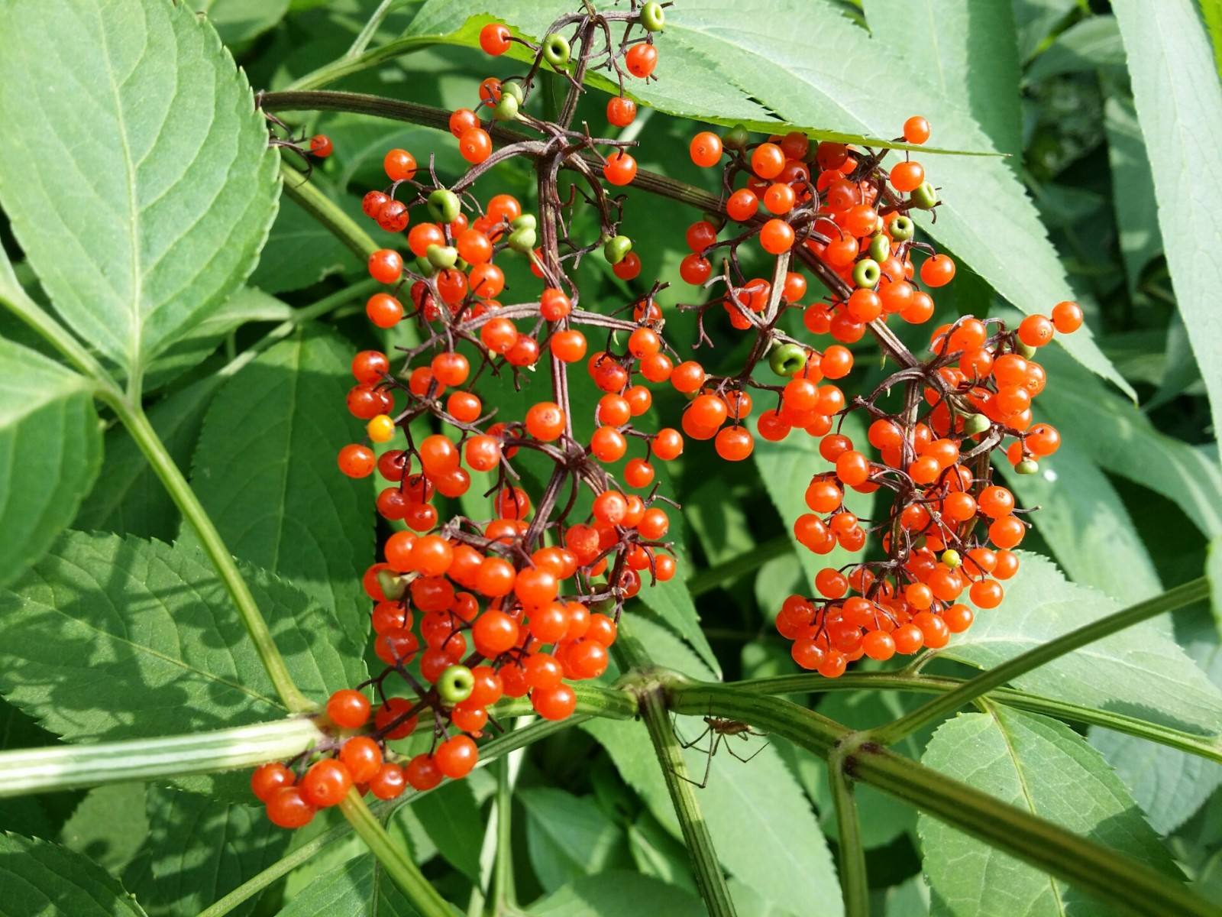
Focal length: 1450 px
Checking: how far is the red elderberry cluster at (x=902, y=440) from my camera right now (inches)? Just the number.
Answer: 7.3
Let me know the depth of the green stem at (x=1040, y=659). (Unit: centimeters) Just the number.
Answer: 16.5
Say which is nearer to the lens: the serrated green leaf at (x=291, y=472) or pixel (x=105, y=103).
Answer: pixel (x=105, y=103)
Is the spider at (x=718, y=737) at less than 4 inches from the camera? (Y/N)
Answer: N
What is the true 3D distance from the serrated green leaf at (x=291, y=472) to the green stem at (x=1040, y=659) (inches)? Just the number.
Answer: 4.8
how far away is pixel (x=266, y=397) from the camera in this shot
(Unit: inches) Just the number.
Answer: 9.4
